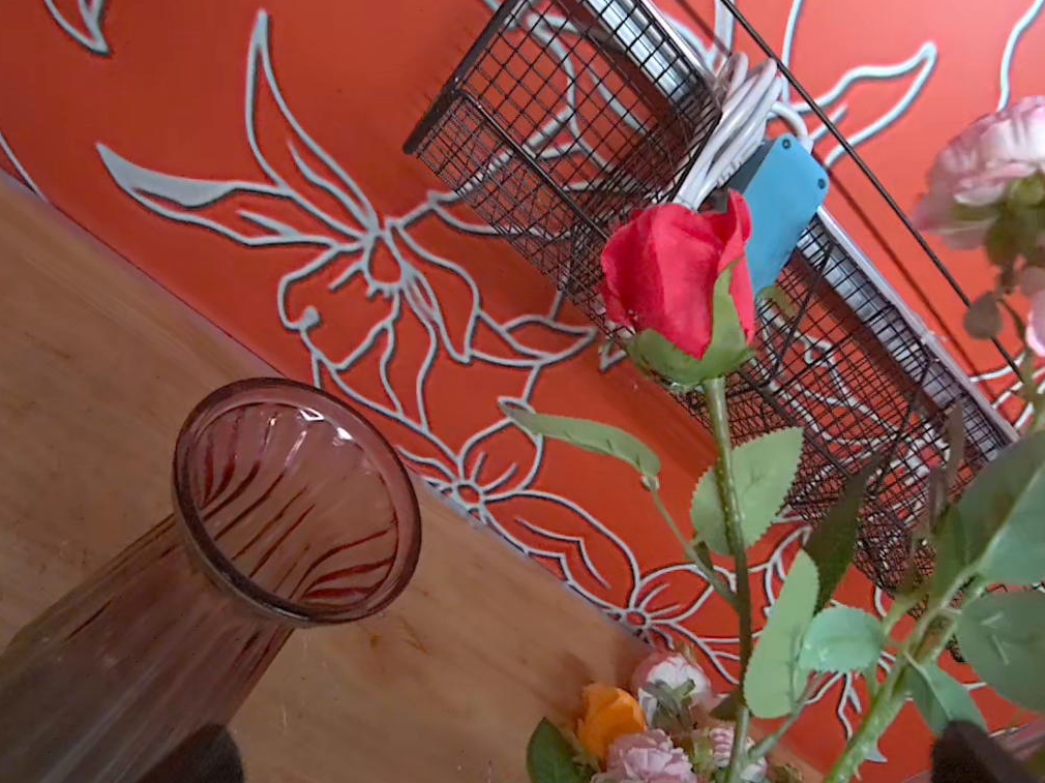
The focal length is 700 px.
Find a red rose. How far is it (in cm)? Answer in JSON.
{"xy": [664, 258], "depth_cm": 23.0}
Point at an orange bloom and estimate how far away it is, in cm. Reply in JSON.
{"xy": [616, 718], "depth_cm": 55.5}
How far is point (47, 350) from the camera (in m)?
0.45
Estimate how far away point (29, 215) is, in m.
0.50
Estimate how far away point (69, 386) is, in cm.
44.8
